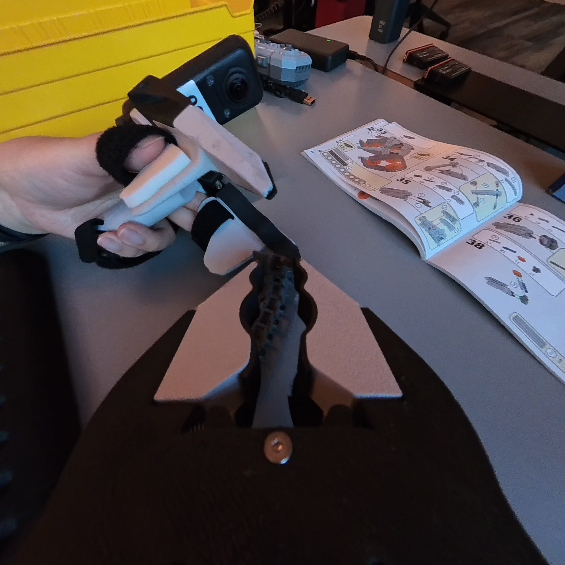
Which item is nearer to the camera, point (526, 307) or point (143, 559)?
point (143, 559)

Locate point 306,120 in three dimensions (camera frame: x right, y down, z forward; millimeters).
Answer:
(32, -215, 313)

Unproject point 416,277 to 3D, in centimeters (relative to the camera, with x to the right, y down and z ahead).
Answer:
(10.9, -0.4, 19.4)

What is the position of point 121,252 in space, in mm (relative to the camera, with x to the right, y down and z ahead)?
(-107, -20, 158)

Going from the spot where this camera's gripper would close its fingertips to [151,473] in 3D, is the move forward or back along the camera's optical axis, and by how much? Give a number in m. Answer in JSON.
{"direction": "back", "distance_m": 0.107}

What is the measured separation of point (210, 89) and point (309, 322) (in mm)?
201

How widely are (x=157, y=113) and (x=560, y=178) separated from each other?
0.344 meters

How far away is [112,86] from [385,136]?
0.983 feet

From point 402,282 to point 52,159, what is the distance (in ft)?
0.804

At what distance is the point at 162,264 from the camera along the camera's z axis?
0.677 ft

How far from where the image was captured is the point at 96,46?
0.212 metres

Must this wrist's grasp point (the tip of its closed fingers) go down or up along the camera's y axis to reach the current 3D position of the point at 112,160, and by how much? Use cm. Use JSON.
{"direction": "up", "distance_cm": 5.1}

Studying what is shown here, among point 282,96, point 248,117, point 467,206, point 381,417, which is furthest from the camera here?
point 282,96

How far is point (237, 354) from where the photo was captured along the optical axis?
0.076 meters

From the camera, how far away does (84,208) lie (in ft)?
0.532

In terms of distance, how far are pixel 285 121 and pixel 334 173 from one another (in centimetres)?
12.2

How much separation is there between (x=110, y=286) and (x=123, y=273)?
14 millimetres

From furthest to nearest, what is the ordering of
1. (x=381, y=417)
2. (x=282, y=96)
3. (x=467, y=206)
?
(x=282, y=96) → (x=467, y=206) → (x=381, y=417)

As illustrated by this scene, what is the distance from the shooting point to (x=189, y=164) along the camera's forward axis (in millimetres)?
120

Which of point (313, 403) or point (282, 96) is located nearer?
point (313, 403)

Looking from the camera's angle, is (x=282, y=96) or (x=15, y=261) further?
(x=282, y=96)

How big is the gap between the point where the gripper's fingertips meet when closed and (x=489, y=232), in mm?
193

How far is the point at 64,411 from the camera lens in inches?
5.68

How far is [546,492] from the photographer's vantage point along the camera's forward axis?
0.418 ft

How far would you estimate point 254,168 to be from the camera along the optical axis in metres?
0.100

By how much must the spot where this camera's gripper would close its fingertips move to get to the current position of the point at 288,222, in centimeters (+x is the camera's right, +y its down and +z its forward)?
(0.8, -4.5, 7.4)

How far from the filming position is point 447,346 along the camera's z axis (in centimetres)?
16.7
